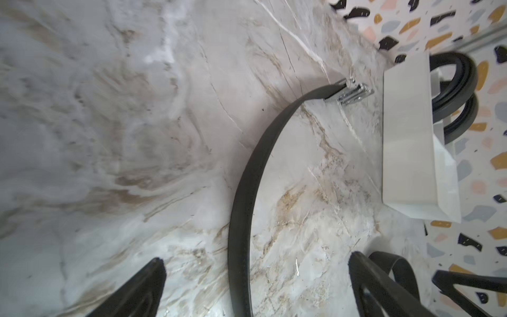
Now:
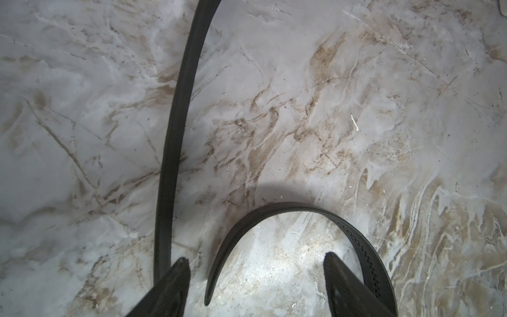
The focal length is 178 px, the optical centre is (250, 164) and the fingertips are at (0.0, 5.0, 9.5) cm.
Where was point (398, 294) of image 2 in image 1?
out of view
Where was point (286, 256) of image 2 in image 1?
out of view
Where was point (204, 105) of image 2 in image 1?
[165, 225]
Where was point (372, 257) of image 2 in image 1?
out of view
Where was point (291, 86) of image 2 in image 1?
[257, 222]
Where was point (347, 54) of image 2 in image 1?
[303, 204]
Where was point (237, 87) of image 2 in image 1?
[209, 212]
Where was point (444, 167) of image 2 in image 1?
[344, 314]
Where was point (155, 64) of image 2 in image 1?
[121, 160]
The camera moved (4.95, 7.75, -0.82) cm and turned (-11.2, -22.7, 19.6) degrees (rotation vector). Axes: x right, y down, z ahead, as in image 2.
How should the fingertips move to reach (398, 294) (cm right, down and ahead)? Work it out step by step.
Match in image 1: out of view, so can't triangulate
Estimated depth: about 18.5 cm
Right of the camera: about 15.5 cm
Down from the camera: about 12.6 cm
From the fingertips = (right, down, depth) - fingertips = (15.5, 12.6, 18.5) - (0.0, 5.0, 9.5) = (15.5, 7.6, 9.0) cm
Between the fingers? no
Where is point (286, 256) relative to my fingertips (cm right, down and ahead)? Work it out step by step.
Match in image 1: out of view, so can't triangulate
Estimated depth: about 17.1 cm
Right of the camera: about 3.4 cm
Down from the camera: about 8.3 cm
From the fingertips = (right, down, depth) - fingertips = (3.4, 8.3, 17.1) - (0.0, 5.0, 9.5) = (3.4, 3.3, 7.6) cm
Between the fingers? no
